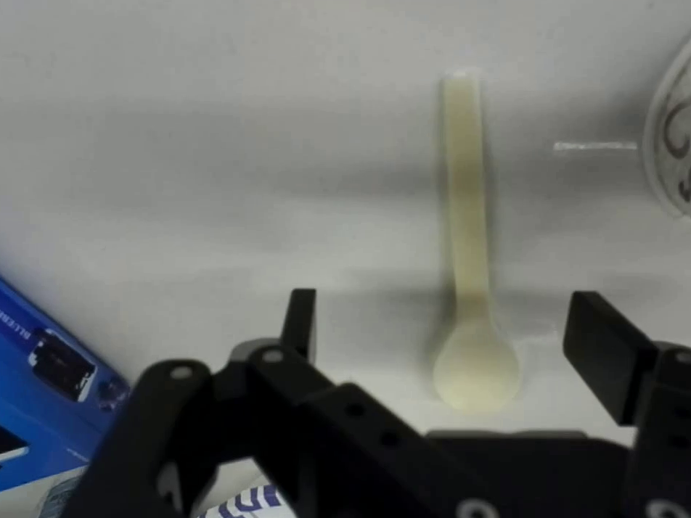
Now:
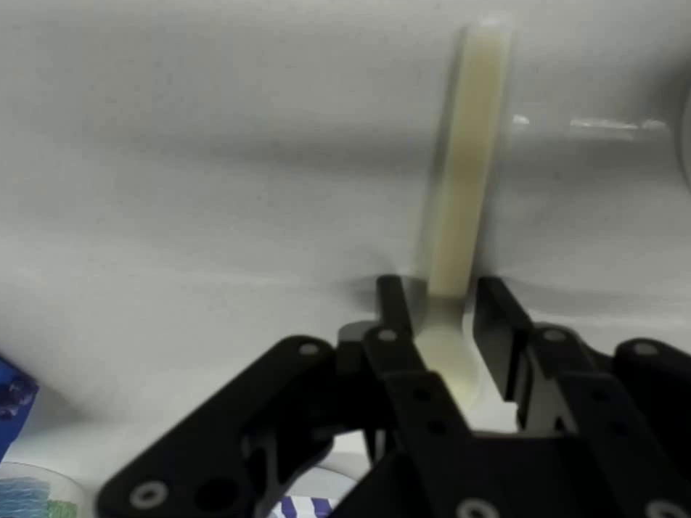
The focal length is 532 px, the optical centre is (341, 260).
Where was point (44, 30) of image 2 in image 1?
[145, 109]
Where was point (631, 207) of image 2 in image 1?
[613, 219]
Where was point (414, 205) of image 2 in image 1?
[427, 224]
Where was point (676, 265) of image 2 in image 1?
[663, 268]
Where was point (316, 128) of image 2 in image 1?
[345, 167]
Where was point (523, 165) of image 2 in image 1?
[514, 188]
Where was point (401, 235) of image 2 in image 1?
[420, 249]
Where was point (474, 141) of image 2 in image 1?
[470, 171]
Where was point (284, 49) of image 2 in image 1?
[317, 111]
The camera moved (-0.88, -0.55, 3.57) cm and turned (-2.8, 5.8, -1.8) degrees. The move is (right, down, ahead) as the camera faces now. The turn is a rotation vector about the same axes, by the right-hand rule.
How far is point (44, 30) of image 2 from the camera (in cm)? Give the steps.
Same point in image 1: (145, 109)
Lens distortion: small
With the camera's turn undone = (145, 109) rotated by (2.8, -5.8, 1.8) degrees = (83, 66)
Parallax in x = 83 - 44 = 39 px
Pixels from centre = 83 - 341 = -258 px
Depth = (focal length * move right - pixels from centre * move ahead) / parallax = (532 * (-0.88) - (-258) * 3.57) / 39 = (-468.16 - (-921.06)) / 39 = 452.9 / 39 = 11.6 cm
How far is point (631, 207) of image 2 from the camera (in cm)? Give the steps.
Same point in image 1: (613, 219)
Lens distortion: small
With the camera's turn undone = (613, 219) rotated by (2.8, -5.8, 1.8) degrees = (551, 203)
Parallax in x = 551 - 631 = -80 px
Pixels from centre = 551 - 341 = 210 px
Depth = (focal length * move right - pixels from centre * move ahead) / parallax = (532 * (-0.88) - 210 * 3.57) / (-80) = (-468.16 - 749.7) / (-80) = -1217.86 / (-80) = 15.2 cm
